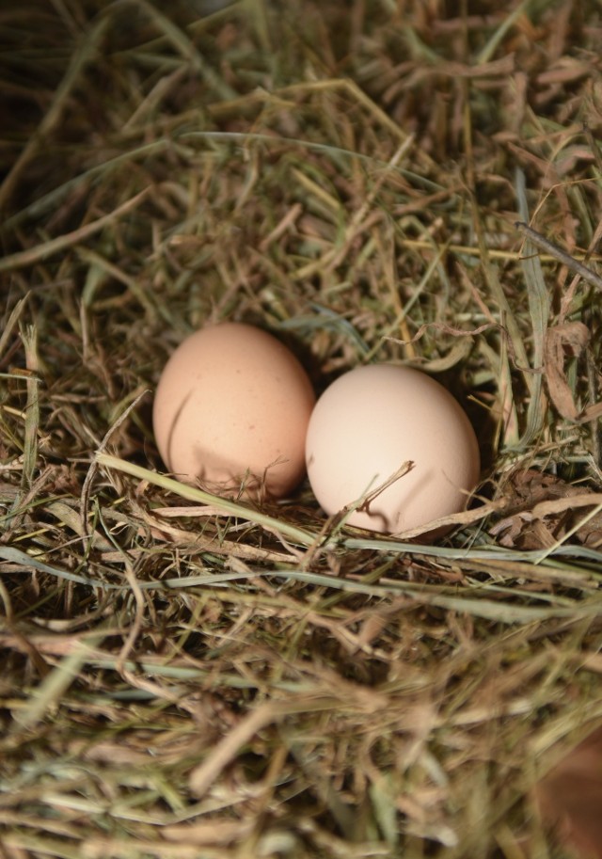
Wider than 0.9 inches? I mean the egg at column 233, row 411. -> Yes
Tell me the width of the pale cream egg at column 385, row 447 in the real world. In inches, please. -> 1.7
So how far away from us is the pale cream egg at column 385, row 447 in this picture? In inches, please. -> 11.4
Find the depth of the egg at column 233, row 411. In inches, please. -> 12.0
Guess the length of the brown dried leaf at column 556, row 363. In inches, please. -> 0.9
